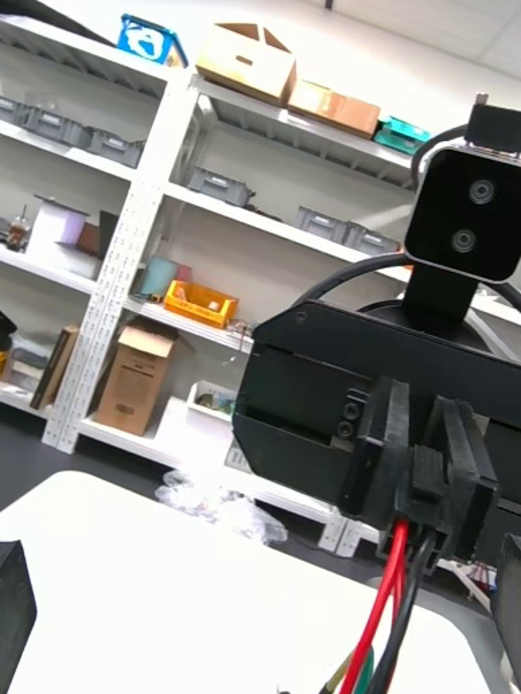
Quick check: how far is the spot at x=112, y=647 from the spot at x=385, y=218 in m? Just the number.

2.29

depth of the spot at x=41, y=305
Answer in m. Just the number.

2.69

Estimate the distance that separates the spot at x=400, y=55 and the spot at x=41, y=305. Answer in m. Just the number.

2.20

How far is the spot at x=38, y=10 away from the spot at x=53, y=166 in m? Just the number.

0.68

From this vantage point, how far off is the spot at x=112, y=647 in m? Just the number.

0.59

Looking at this photo, what's the depth of the spot at x=385, y=218 in m? Just the number.

2.52

Of the spot at x=400, y=55 and the spot at x=38, y=10, which has the smaller depth?

spot at x=38, y=10

